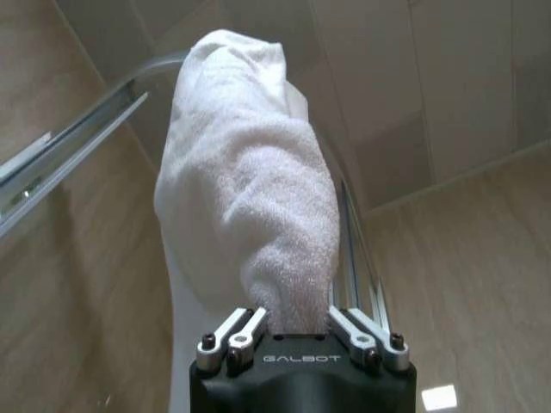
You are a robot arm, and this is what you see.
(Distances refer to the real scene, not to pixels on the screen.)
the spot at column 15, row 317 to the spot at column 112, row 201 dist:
17.1 inches
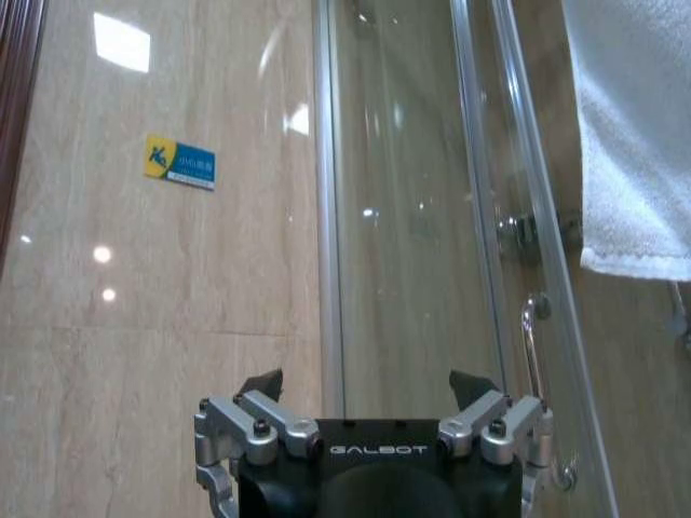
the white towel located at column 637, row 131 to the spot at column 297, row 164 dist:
24.3 inches
